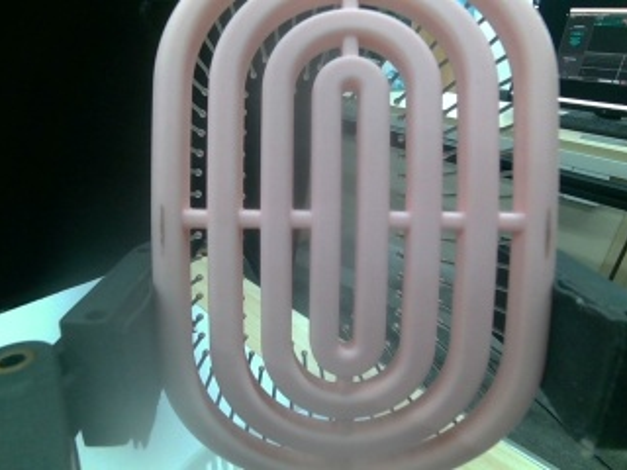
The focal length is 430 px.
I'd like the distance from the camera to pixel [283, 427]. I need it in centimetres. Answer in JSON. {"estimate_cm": 7.9}
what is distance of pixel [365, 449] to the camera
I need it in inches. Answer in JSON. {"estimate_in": 3.1}
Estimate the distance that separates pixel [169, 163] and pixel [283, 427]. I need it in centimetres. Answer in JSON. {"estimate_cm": 5.2}
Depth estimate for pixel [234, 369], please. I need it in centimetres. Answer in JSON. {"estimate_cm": 7.6}
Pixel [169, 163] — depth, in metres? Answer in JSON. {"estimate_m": 0.074}
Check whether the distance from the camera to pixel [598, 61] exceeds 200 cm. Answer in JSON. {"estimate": false}
